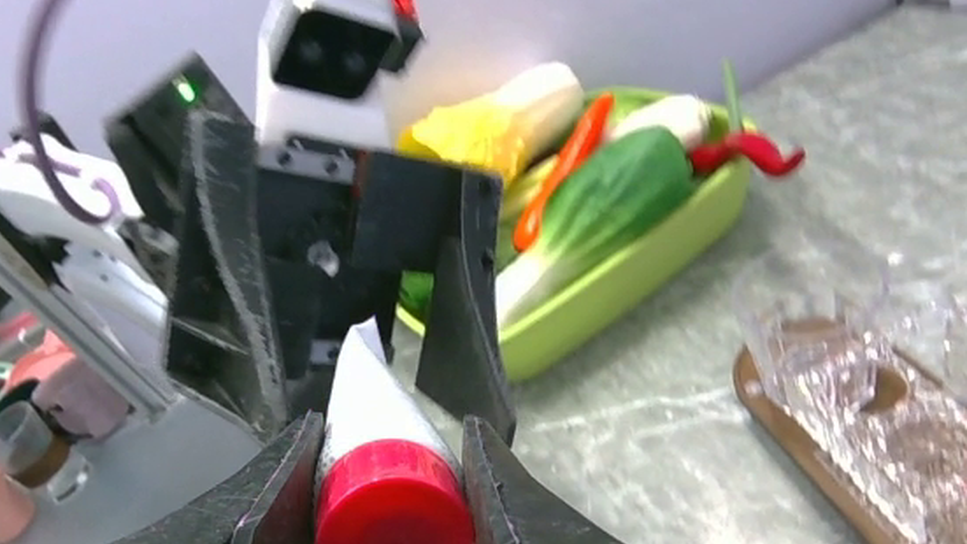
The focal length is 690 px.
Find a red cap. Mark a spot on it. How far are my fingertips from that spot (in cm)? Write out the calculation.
Where the fingertips would meet: pixel (393, 433), depth ≈ 14.9 cm
Red cap: pixel (427, 527), depth ≈ 8.6 cm
Ahead = object depth - fingertip depth = 8.6 - 14.9 = -6.3 cm
Right of the fingertips ≈ 0.6 cm
Down from the fingertips ≈ 0.4 cm
Total distance = √(ahead² + right² + down²) = √((-6.3)² + 0.6² + 0.4²) = 6.3 cm
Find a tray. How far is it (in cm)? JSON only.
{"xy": [551, 332], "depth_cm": 58.2}
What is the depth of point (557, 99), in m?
0.720
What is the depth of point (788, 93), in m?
0.754
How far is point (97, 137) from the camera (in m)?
0.690
